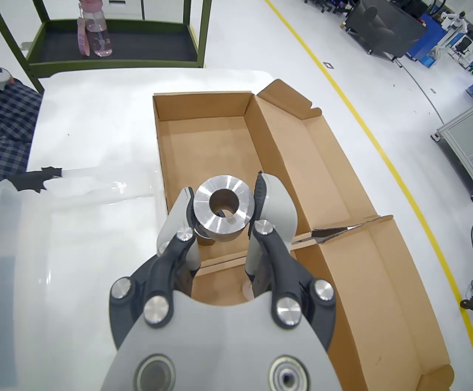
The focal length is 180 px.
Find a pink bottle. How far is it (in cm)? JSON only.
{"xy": [96, 24], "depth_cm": 63.8}
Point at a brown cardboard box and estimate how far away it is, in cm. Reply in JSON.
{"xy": [388, 344], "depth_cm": 26.0}
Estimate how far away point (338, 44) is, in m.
2.46
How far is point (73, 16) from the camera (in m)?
1.46
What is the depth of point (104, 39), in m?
0.69
